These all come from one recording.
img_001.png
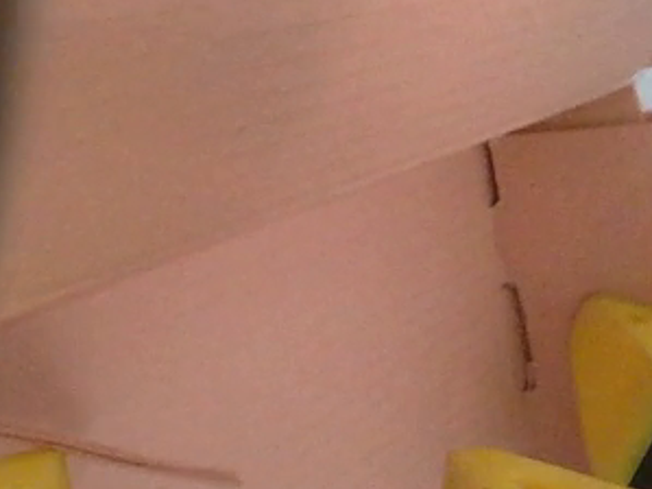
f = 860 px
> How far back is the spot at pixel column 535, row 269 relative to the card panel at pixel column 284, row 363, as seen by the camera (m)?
roughly 0.037m
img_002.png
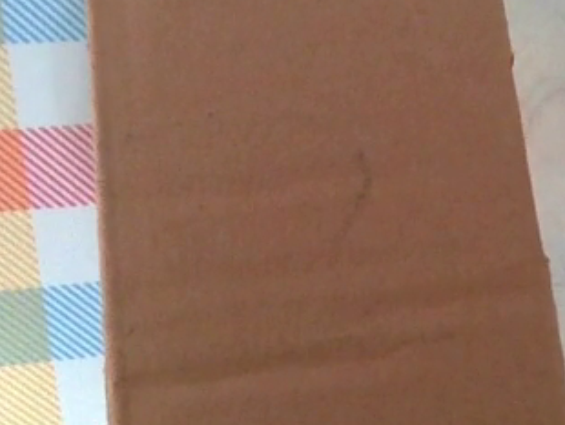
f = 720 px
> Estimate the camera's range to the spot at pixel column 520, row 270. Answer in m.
roughly 0.064m
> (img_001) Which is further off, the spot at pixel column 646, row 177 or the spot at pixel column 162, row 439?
the spot at pixel column 646, row 177
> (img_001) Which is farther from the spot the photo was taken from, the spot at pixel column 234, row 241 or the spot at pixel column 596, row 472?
the spot at pixel column 596, row 472
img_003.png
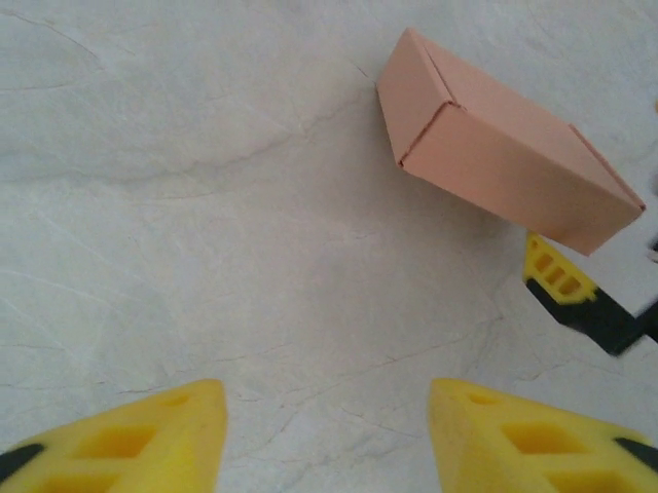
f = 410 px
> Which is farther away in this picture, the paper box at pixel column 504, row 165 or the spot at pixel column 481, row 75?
the spot at pixel column 481, row 75
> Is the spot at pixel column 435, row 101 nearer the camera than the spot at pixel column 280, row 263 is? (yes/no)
yes
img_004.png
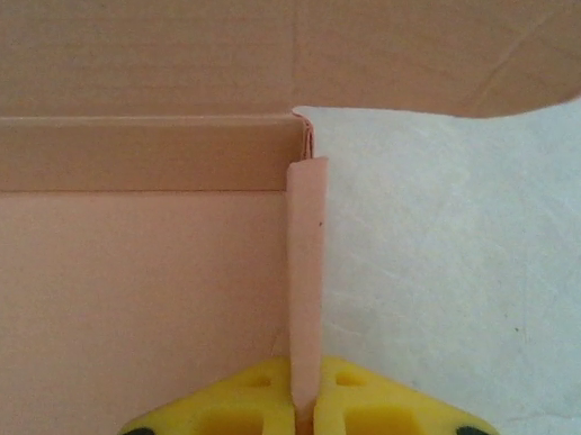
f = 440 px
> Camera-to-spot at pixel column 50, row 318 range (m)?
roughly 0.112m
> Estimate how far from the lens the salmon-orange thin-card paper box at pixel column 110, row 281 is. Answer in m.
roughly 0.113m
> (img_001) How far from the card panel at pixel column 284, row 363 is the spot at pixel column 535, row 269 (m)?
roughly 0.068m
